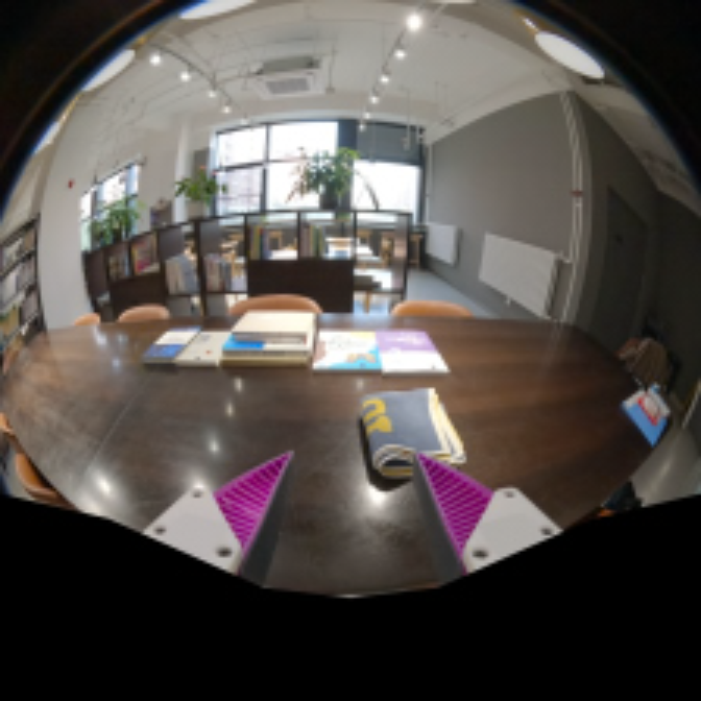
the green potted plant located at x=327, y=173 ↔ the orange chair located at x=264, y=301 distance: 107.6 centimeters
